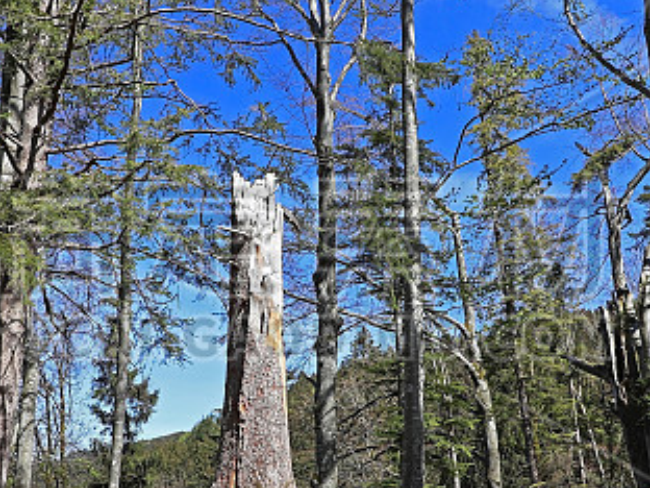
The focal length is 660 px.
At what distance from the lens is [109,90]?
25.5ft

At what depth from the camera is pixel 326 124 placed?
11551 mm

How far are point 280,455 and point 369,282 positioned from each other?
6264 millimetres

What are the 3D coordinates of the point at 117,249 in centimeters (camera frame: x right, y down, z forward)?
(-214, 6, 664)

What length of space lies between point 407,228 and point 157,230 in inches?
214

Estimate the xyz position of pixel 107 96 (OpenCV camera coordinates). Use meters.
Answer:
(-2.64, -1.75, 7.87)

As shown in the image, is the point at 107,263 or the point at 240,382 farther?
the point at 107,263

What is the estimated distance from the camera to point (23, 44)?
581cm

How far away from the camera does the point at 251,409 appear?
218 inches

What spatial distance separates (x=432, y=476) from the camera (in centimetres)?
2614

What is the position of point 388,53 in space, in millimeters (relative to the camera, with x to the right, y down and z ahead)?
(1019, -3182, 11361)

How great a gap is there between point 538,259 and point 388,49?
7.32 m

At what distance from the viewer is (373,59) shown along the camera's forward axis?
37.9 ft

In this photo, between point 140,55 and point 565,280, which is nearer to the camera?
point 140,55

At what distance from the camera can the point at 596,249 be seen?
622 inches

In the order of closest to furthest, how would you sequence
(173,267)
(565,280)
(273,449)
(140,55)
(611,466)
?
(273,449), (173,267), (140,55), (565,280), (611,466)

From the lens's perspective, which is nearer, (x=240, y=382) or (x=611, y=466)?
(x=240, y=382)

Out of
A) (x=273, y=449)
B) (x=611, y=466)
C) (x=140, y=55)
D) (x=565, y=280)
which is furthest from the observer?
(x=611, y=466)

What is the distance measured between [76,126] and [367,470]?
56.9 feet

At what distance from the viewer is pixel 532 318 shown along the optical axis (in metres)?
14.2

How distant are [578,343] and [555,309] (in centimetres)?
321

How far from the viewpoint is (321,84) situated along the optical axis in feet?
38.5

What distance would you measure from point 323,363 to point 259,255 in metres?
5.39
